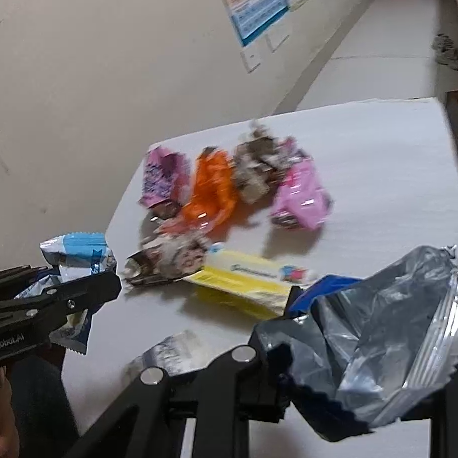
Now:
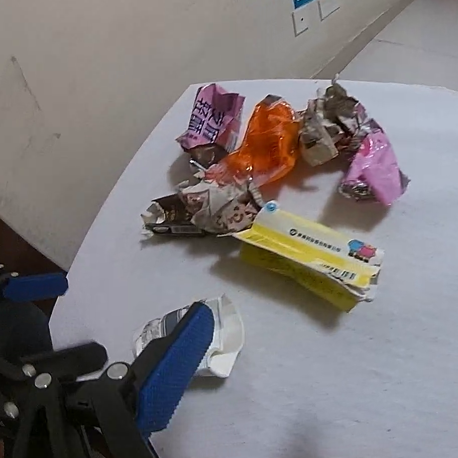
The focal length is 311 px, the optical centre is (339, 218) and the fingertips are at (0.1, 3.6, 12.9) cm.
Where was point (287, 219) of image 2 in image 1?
[229, 257]
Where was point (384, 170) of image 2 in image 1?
[307, 197]
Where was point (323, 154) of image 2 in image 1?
[254, 193]
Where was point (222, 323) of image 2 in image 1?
[190, 354]
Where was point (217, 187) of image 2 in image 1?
[169, 239]
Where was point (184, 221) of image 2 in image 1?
[153, 272]
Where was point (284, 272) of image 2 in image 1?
[232, 304]
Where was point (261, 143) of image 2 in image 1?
[206, 192]
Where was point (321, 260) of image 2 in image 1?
[260, 288]
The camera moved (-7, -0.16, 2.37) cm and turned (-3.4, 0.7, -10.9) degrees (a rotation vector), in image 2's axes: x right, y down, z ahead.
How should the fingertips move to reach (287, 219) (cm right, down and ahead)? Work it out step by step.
Same point in image 1: (229, 257)
Lens distortion: too large to triangulate
Depth by eye: about 26.6 cm
Right of the camera = (x - centre x) * depth / focal length = (287 - 339) * 26.6 / 311 = -4.4 cm
Down from the camera = (y - centre y) * depth / focal length = (219 - 218) * 26.6 / 311 = 0.1 cm
Offset = (right, down, depth) - fingertips = (-4.4, 0.1, 26.6) - (0.1, 3.6, 12.9) = (-4.5, -3.5, 13.7) cm
Between the fingers? no
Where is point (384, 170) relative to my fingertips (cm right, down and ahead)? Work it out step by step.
Same point in image 1: (307, 197)
Lens distortion: small
With the camera's turn undone = (307, 197) rotated by (3.4, -0.7, 10.9) degrees = (309, 172)
Disparity in x = 309 - 384 = -75 px
Pixels from centre = 309 - 339 = -30 px
Depth = (focal length * move right - pixels from centre * move ahead) / disparity = (311 * (-7) - (-30) * 2.37) / (-75) = (-2177 - (-71.1)) / (-75) = -2105.9 / (-75) = 28.1 cm
Right of the camera = (x - centre x) * depth / focal length = (384 - 339) * 28.1 / 311 = 4.1 cm
Down from the camera = (y - centre y) * depth / focal length = (170 - 218) * 28.1 / 311 = -4.3 cm
Offset = (right, down, depth) - fingertips = (4.1, -4.3, 28.1) - (0.1, 3.6, 12.9) = (4.0, -7.9, 15.2) cm
Between the fingers? no
